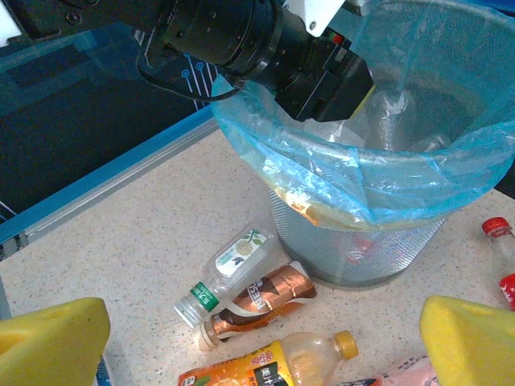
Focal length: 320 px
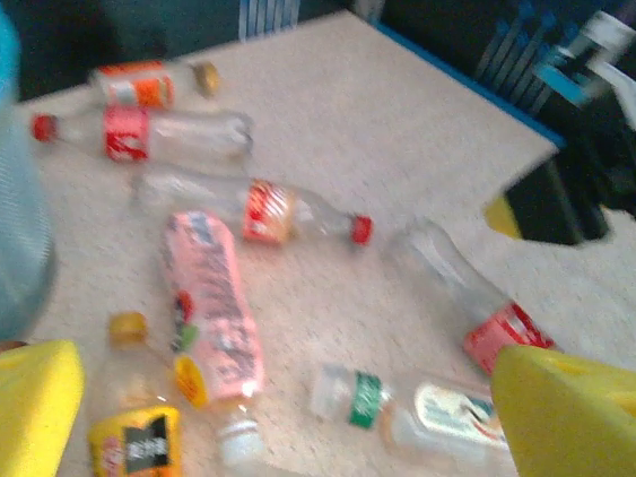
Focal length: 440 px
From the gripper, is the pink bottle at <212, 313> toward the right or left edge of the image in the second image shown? left
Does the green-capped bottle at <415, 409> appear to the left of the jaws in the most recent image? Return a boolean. false
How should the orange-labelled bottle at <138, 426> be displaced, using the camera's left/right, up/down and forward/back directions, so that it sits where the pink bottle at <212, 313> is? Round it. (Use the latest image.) right: 4 centimetres, up: 6 centimetres, forward: 5 centimetres
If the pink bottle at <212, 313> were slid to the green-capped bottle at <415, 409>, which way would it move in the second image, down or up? down
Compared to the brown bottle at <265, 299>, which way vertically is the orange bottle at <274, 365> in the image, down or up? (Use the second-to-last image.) down
